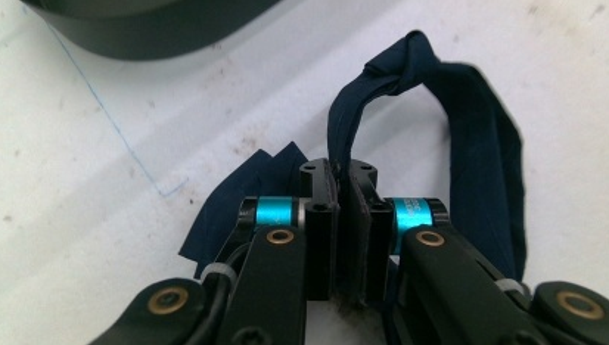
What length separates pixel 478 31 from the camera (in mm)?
147

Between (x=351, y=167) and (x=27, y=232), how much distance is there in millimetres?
144

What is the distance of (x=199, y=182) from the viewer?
0.453ft

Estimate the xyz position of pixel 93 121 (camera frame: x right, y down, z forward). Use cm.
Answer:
(-10.1, -2.4, 15.2)

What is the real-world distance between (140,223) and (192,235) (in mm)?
34

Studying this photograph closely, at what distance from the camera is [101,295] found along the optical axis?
0.420ft

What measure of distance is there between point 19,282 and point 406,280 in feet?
0.511

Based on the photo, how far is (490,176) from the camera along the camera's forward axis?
0.324 feet

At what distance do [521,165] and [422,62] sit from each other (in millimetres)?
63

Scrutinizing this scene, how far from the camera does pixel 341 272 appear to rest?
0.300ft

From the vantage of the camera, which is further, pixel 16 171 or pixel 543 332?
pixel 16 171

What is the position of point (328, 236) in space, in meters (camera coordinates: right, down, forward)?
(0.006, 0.016, 0.079)

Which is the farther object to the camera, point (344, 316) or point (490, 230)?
point (344, 316)

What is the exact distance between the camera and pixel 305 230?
3.13 inches

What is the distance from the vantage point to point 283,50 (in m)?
0.153

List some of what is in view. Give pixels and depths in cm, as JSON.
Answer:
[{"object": "thin dark-blue cloth strap", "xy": [469, 142], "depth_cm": 10.7}]

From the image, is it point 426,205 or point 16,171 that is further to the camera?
point 16,171

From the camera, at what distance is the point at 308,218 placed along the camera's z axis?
3.11 inches
